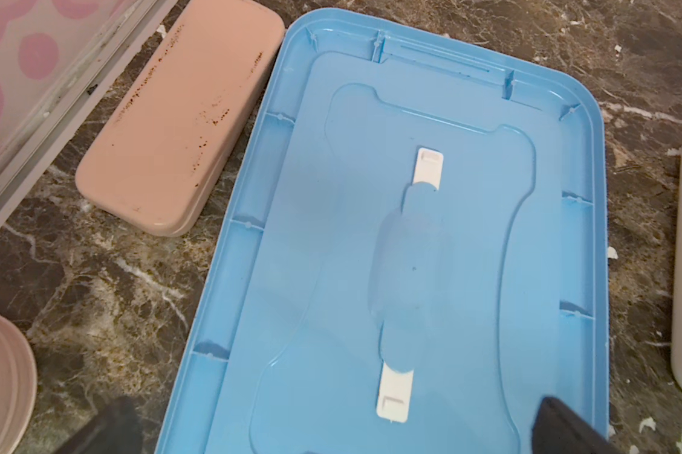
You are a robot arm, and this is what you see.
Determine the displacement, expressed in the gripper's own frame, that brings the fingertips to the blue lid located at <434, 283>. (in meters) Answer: Right: 0.068 metres / down: 0.082 metres / forward: 0.148 metres
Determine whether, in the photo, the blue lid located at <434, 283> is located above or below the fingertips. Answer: Above
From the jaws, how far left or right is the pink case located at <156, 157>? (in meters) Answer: Left: 0.103 metres
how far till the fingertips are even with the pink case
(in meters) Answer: 0.167 metres
